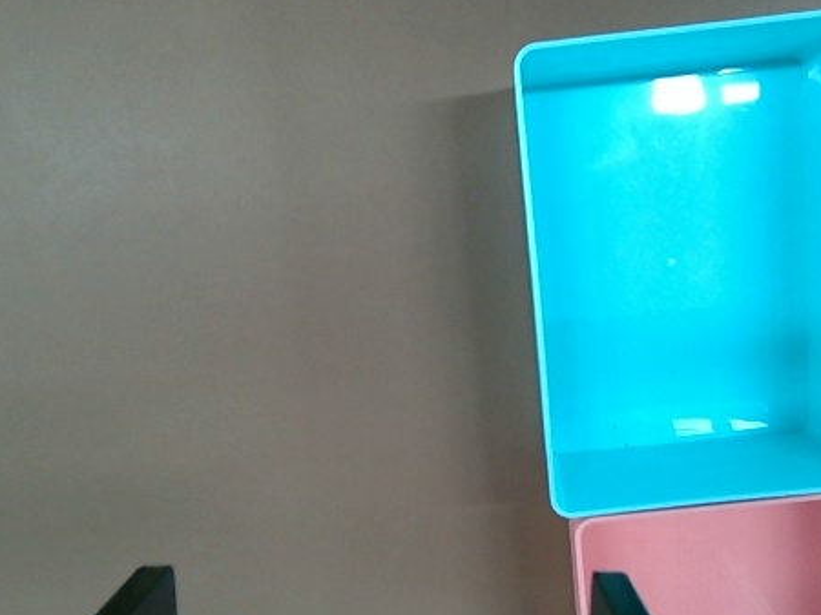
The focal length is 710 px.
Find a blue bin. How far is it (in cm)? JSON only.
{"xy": [710, 166], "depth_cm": 55.5}
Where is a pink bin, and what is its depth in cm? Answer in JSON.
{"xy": [790, 590], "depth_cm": 61.3}
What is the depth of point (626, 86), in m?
0.55
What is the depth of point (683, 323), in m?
0.58
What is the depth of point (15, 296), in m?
0.58
